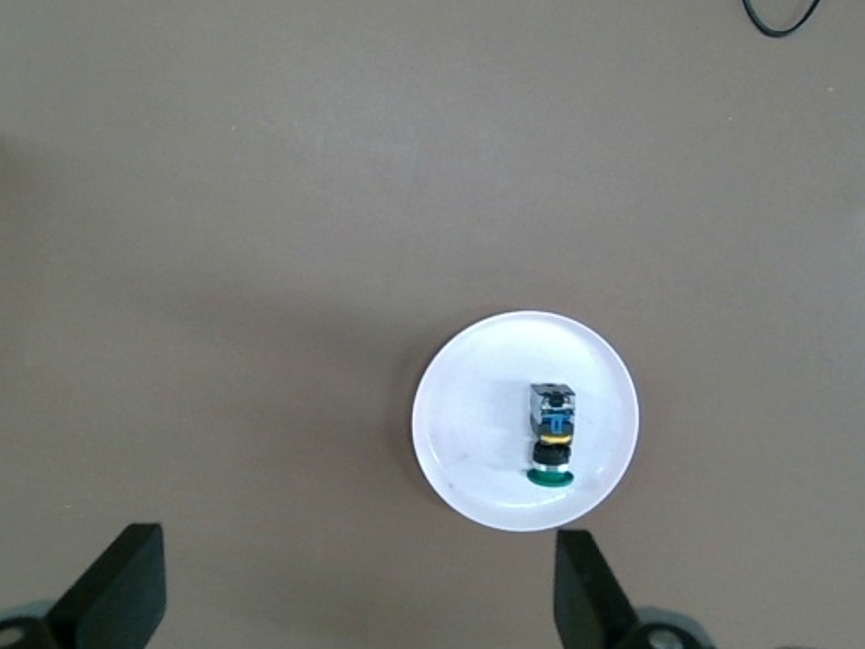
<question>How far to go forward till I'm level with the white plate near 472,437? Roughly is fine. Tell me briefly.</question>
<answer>Looks like 38 cm.</answer>
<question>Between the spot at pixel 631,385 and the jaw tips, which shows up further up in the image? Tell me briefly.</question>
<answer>In the image, the spot at pixel 631,385 appears further up.</answer>
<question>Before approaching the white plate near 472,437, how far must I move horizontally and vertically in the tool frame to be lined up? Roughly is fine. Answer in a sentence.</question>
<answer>It's 7 cm to the right and 10 cm down in the gripper's frame.</answer>
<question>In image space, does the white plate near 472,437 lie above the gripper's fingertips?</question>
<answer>Yes.</answer>
